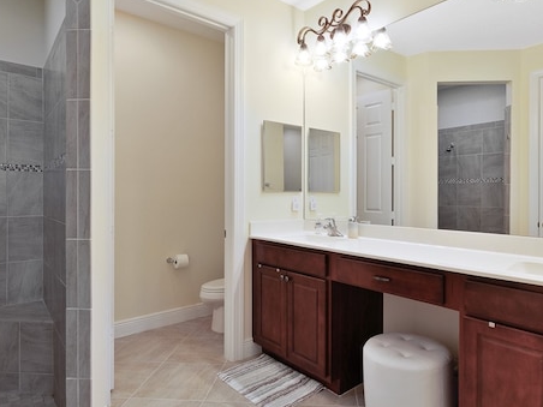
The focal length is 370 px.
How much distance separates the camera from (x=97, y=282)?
1.67m

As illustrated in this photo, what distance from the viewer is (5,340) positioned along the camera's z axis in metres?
2.27

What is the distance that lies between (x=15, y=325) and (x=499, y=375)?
2.53 metres

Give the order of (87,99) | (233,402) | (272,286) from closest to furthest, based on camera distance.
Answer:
(87,99) → (233,402) → (272,286)

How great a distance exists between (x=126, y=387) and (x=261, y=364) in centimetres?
79

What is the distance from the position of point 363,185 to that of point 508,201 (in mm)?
900

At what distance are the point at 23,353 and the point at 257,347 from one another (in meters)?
1.39

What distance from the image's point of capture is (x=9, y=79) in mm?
2632

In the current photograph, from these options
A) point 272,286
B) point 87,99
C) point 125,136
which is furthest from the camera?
point 125,136

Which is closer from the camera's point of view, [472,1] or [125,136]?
[472,1]

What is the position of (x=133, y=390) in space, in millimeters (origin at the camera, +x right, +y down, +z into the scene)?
(-768, 1056, 2115)

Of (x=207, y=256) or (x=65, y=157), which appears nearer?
(x=65, y=157)

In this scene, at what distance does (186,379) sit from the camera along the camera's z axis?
2221 mm

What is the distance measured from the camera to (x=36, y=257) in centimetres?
271

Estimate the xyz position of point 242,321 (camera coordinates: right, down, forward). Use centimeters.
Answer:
(-19, 79, 246)

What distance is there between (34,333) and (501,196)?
2683 mm

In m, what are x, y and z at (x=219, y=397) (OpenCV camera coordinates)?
(-0.28, 1.06, 2.01)

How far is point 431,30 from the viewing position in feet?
6.52

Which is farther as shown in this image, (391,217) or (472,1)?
(391,217)

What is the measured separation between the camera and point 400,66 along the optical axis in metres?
2.16

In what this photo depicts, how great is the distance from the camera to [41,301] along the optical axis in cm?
265

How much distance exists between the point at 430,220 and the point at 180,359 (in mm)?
1844

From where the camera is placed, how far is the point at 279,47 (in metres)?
2.62
